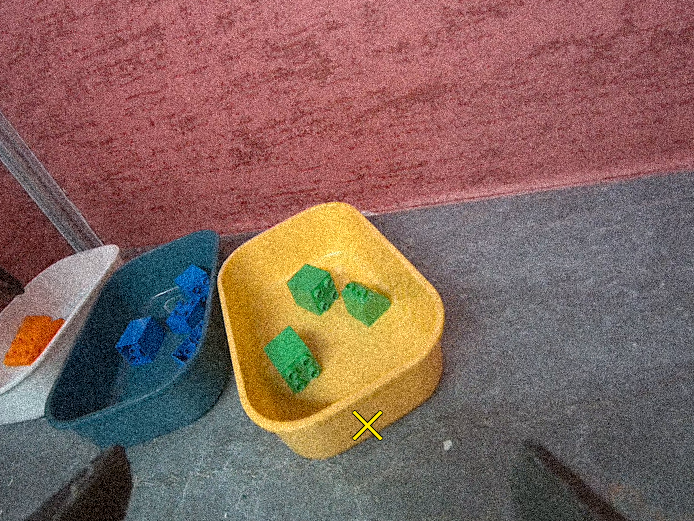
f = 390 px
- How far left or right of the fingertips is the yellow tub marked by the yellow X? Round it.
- right by 4 centimetres
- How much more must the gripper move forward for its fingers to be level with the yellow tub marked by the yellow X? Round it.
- about 13 centimetres
